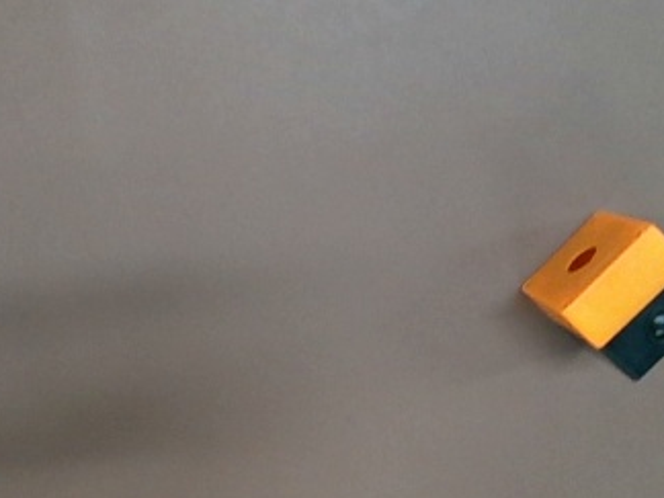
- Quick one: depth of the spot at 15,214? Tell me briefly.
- Approximately 20.0 inches.
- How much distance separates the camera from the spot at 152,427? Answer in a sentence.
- It's about 21.4 inches away.
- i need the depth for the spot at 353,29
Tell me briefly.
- 20.2 inches or so.
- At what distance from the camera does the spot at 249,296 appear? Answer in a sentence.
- That's 21.0 inches.
